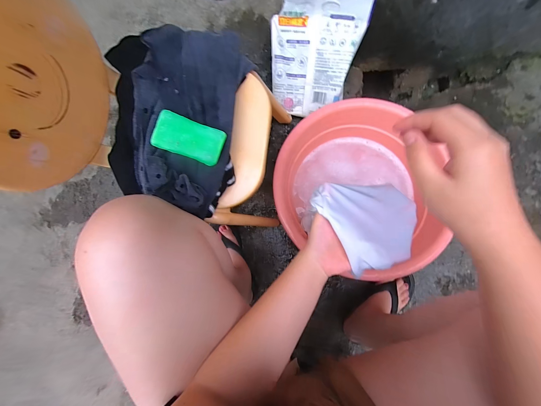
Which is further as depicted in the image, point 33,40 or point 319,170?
point 319,170

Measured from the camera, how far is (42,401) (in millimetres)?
610

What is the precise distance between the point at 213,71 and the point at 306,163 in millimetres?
394

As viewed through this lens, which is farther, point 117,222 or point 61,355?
point 61,355

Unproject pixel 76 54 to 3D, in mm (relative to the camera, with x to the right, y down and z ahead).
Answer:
(-284, -218, 337)

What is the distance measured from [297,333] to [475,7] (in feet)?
2.68

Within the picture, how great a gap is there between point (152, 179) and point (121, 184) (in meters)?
0.12

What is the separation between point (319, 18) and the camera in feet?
1.89

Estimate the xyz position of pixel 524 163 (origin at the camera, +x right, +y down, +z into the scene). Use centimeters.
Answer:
(71.9, -11.1, 65.1)

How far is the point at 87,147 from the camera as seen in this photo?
375 millimetres

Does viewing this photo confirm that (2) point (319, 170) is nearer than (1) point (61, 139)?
No

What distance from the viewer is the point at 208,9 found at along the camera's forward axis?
2.203 ft

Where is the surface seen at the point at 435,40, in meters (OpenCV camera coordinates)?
(0.456, -0.447, 0.634)

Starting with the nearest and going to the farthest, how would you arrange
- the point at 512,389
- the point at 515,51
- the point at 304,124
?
the point at 512,389 < the point at 304,124 < the point at 515,51

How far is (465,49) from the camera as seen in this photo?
2.141 feet

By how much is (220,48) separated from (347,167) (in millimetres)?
457

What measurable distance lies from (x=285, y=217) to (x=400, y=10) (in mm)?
574

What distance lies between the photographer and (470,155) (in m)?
0.18

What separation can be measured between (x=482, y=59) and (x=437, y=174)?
783 millimetres

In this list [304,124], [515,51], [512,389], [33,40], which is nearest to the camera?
[512,389]

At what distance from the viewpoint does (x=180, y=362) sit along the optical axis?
0.954 ft

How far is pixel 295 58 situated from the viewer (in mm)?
632

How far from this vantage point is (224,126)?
1.278 feet
